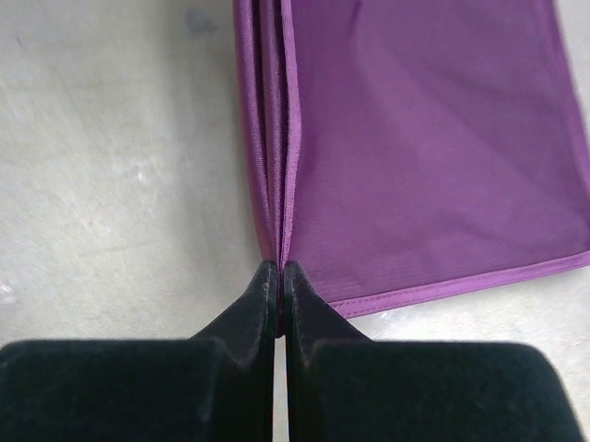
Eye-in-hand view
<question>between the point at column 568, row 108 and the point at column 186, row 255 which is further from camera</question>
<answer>the point at column 568, row 108</answer>
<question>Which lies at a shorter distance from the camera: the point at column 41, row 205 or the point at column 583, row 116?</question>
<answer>the point at column 41, row 205</answer>
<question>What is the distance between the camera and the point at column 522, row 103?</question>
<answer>roughly 0.250 m</answer>
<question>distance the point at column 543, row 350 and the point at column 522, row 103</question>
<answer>roughly 0.150 m</answer>
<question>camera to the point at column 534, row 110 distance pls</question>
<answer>roughly 0.252 m</answer>
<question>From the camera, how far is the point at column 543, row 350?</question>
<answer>roughly 0.237 m</answer>
